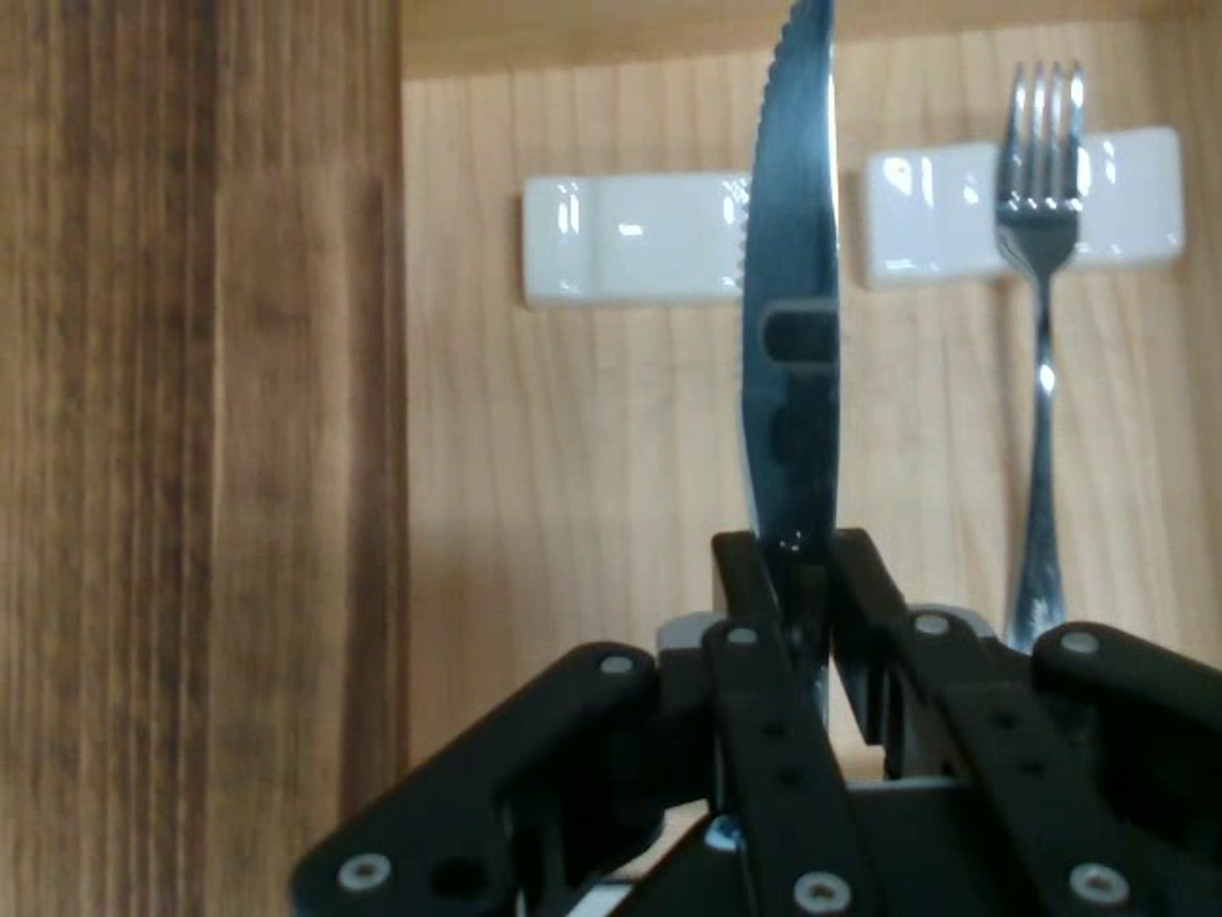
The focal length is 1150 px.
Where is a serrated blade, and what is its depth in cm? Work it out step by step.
Location: (791, 266)
Opposite edges: (743, 303), (837, 303)
Span in pixels = 837 - 743 = 94 px
True span ≈ 1.4 cm
Distance = focal length × true span / span in pixels = 1150 × 1.4 / 94 = 17.1 cm
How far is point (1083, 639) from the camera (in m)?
0.144
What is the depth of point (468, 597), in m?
0.410
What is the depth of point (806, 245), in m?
0.177
